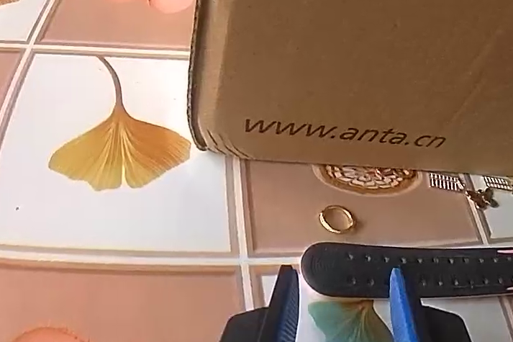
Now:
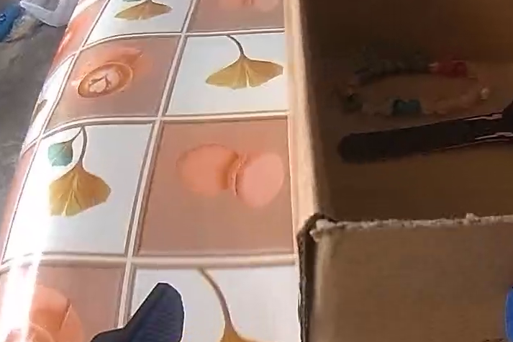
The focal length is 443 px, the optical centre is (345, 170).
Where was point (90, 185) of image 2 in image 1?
out of view
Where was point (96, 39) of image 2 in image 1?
out of view
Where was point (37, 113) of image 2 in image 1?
out of view
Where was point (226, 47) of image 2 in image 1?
out of view
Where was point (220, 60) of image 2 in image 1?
out of view
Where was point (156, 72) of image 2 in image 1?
out of view
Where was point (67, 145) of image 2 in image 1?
out of view
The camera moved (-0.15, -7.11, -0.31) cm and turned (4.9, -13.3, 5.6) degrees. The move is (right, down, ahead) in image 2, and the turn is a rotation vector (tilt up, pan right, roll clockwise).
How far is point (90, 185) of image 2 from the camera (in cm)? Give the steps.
Same point in image 1: out of view, so can't triangulate
Depth ≈ 21.6 cm
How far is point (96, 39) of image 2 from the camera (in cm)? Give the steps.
Same point in image 1: out of view, so can't triangulate
Depth ≈ 31.1 cm
